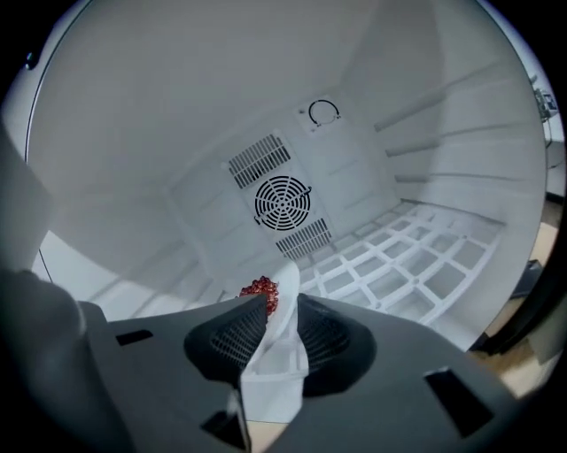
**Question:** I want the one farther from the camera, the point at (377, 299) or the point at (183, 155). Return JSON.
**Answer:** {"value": "point at (183, 155)"}

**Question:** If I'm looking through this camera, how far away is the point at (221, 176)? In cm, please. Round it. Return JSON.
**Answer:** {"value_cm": 18}

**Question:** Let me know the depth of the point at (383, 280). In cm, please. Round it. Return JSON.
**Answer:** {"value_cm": 9}

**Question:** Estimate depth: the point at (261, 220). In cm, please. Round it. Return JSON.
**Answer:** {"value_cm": 20}

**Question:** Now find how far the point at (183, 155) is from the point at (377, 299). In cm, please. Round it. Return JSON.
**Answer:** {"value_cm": 28}

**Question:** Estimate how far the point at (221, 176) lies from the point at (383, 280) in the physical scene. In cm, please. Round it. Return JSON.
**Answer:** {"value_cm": 24}

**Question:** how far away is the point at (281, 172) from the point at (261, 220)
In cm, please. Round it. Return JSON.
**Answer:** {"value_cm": 8}

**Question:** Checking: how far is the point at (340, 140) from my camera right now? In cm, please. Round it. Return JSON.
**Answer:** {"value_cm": 16}

